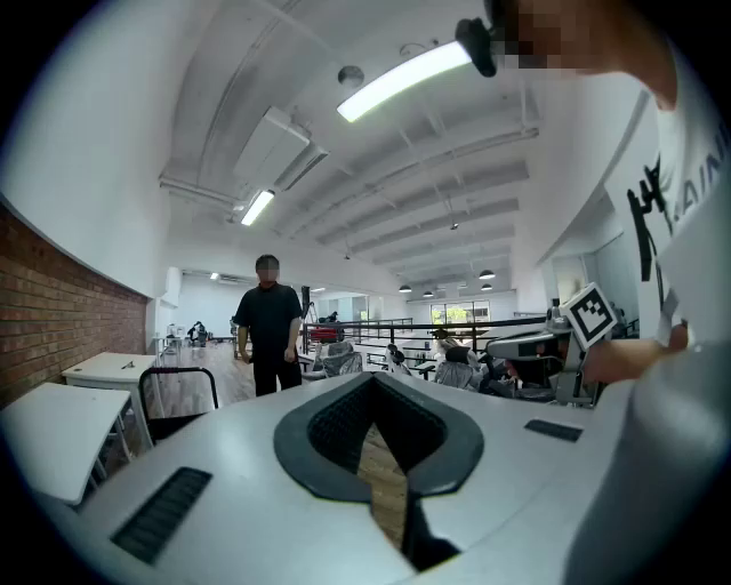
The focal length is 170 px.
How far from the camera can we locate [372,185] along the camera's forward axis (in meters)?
2.750

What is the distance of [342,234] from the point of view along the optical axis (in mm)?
4724

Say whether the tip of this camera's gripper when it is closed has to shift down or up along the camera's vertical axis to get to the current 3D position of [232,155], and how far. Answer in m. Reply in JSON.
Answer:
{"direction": "up", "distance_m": 1.929}

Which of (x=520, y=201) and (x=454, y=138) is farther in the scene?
(x=520, y=201)

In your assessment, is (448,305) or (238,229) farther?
(448,305)

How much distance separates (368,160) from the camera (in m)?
2.307

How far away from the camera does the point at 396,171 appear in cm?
247.8

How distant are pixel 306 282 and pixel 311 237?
1.375m

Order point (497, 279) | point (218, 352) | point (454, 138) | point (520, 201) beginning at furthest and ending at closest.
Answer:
point (497, 279)
point (218, 352)
point (520, 201)
point (454, 138)

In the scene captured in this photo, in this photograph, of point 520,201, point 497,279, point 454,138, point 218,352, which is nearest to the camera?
point 454,138

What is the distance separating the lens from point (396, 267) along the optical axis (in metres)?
6.251

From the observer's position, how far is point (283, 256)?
4.291m

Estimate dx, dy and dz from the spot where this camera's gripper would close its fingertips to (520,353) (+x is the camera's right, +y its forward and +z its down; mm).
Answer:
(206, 81, 34)

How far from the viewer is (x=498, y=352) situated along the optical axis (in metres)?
0.224

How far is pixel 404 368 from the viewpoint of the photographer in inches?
66.63

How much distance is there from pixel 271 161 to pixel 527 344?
2.259m

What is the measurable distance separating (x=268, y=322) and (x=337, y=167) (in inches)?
94.60

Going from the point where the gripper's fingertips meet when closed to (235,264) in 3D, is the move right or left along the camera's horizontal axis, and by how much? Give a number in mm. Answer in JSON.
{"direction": "left", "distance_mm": 3010}

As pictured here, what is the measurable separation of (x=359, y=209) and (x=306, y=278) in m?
2.410

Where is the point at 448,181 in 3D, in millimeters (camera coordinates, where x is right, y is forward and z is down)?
(1534, 2848, -2151)

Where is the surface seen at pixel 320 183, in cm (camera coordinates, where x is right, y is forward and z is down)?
(-85.9, 269.7, -191.4)

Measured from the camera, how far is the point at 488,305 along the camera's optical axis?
5584 mm

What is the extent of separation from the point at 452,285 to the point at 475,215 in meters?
2.705

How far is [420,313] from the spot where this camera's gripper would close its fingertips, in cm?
627.3

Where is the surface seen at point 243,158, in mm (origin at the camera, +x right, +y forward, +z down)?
(-1278, 1268, -1366)

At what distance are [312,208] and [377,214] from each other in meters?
1.569

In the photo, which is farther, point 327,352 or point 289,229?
point 289,229
